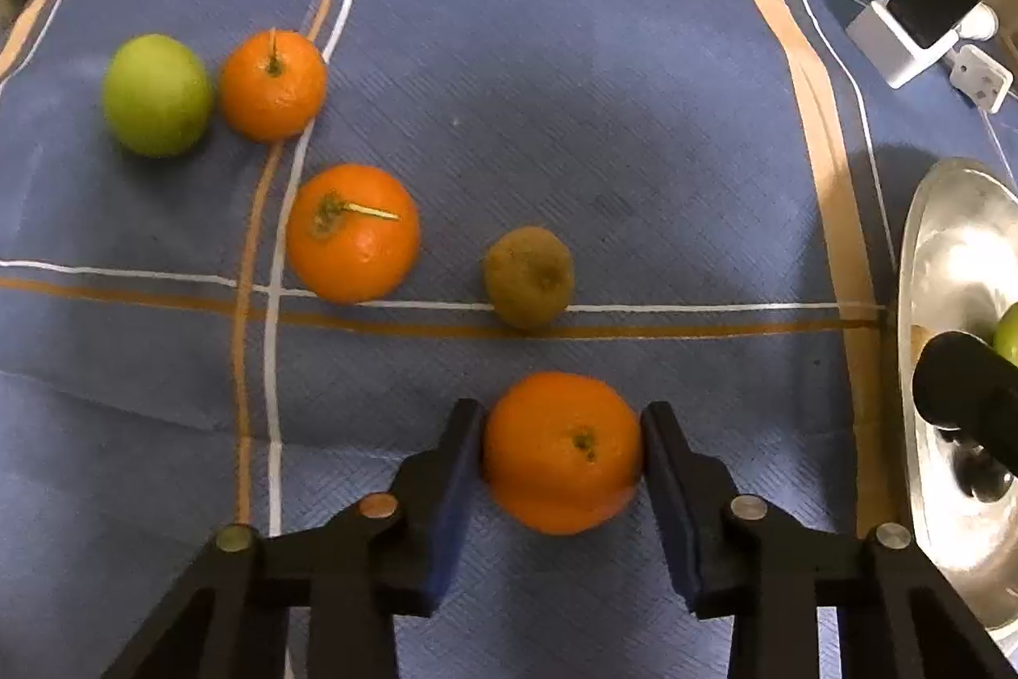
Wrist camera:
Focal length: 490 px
Scanning the image from left to right, is the orange at (564, 444) passed before the green fruit at (156, 91)?
=> No
Which side of the green fruit at (156, 91) is the inner side, facing the orange at (564, 444), in the image, left or right?
=> Right
